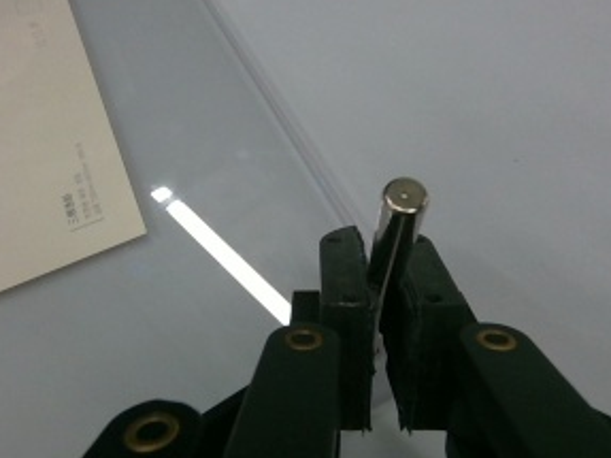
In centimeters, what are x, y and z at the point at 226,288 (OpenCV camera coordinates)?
(-2.1, 1.6, 12.7)

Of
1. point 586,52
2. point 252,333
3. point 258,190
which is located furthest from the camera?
point 586,52

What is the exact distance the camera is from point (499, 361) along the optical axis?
0.205 ft

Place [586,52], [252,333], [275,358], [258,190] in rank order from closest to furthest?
[275,358]
[252,333]
[258,190]
[586,52]

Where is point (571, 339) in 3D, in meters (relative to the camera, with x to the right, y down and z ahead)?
(0.069, 0.029, 0.115)

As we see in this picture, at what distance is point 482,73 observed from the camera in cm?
16.2

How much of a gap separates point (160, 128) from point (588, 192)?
13.7 cm

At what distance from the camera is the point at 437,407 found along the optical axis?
2.94 inches

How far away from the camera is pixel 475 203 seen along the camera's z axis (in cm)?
13.6

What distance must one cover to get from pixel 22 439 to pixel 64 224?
5.8 cm

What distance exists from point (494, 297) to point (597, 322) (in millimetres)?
27

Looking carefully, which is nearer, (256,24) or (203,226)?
(203,226)

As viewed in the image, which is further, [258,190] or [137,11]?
[137,11]

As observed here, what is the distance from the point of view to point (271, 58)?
0.17 metres

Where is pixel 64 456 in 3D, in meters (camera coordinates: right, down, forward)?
(-0.055, 0.053, 0.109)

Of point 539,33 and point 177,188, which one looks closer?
point 177,188

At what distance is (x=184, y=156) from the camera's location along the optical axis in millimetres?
150

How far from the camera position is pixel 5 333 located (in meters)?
0.12

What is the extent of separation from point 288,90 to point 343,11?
0.05 meters

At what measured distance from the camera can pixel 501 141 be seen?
0.15 metres

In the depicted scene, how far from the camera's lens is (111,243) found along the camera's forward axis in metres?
0.14

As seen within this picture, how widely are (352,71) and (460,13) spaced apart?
0.05 meters
